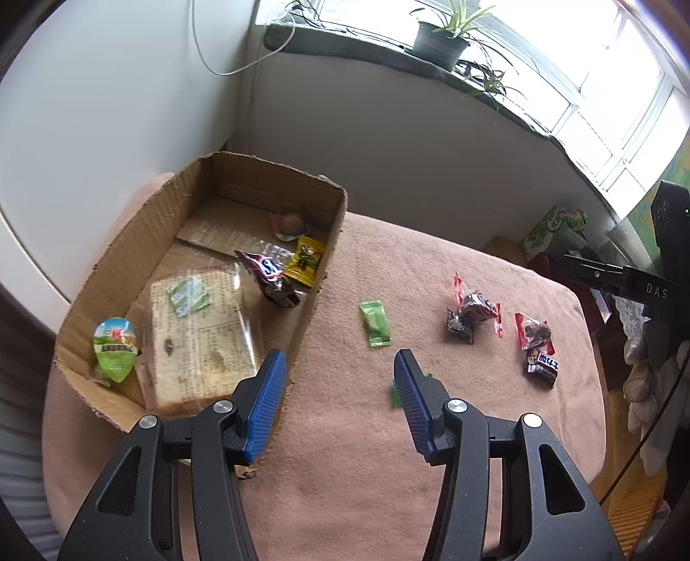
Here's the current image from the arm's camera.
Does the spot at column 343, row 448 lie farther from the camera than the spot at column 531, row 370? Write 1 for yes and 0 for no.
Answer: 0
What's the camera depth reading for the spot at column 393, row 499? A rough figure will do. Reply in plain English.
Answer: It's roughly 164 mm from the lens.
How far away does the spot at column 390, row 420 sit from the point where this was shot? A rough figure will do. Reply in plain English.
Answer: The depth is 204 mm.
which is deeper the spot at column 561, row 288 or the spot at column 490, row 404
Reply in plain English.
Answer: The more distant is the spot at column 561, row 288.
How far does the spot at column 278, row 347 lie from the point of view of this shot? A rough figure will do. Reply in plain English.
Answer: Maybe 211 mm.
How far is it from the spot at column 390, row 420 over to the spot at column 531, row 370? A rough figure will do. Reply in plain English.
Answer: My estimate is 215 mm.
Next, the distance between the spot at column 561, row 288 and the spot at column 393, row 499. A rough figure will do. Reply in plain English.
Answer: The distance is about 511 mm.
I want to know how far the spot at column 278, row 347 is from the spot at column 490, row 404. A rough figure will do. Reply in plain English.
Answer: I'd say 231 mm.
